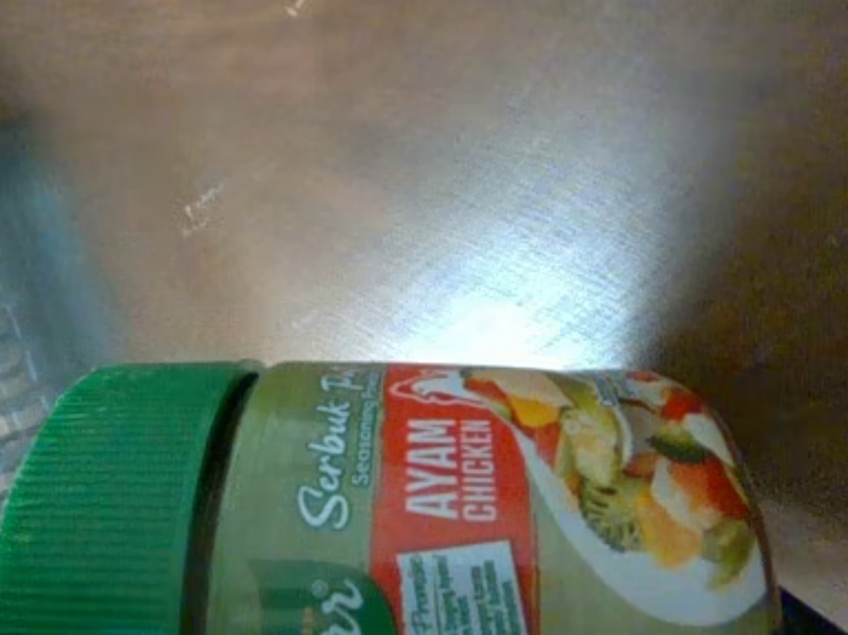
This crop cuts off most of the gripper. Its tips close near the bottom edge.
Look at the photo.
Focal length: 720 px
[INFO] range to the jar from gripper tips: 3.1 centimeters
